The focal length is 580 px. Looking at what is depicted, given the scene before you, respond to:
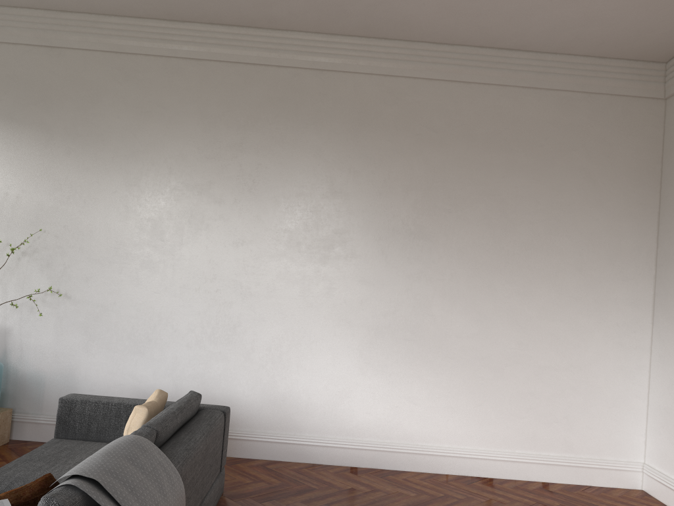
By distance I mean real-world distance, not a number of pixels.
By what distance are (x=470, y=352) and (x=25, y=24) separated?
5.16 metres

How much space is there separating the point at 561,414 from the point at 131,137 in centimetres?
476

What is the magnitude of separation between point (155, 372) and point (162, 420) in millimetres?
2153

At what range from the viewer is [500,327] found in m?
5.43

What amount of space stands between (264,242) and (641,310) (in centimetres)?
358

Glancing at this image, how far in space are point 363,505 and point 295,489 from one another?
22.5 inches

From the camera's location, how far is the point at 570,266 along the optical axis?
5464 mm

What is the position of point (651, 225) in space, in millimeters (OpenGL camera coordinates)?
(2956, 377, -5489)

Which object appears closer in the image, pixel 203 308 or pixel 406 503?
pixel 406 503

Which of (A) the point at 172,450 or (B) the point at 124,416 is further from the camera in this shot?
(B) the point at 124,416

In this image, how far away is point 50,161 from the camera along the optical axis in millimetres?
5449

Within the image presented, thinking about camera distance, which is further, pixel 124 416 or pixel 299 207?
pixel 299 207

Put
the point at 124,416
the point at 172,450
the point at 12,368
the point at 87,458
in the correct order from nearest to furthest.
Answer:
1. the point at 87,458
2. the point at 172,450
3. the point at 124,416
4. the point at 12,368

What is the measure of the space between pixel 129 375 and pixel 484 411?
10.8 feet

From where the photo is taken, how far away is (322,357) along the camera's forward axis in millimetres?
5405

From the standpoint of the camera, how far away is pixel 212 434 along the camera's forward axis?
3809 mm

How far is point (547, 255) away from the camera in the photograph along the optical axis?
5.46 meters

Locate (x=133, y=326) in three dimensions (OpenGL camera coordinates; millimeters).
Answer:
(-1878, -561, -5397)

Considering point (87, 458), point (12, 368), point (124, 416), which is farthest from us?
point (12, 368)

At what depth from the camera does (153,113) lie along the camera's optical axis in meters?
5.48

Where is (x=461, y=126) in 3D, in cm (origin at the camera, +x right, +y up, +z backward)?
(118, 131, -551)

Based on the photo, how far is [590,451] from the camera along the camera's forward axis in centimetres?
539

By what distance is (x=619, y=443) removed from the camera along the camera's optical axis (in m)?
5.40
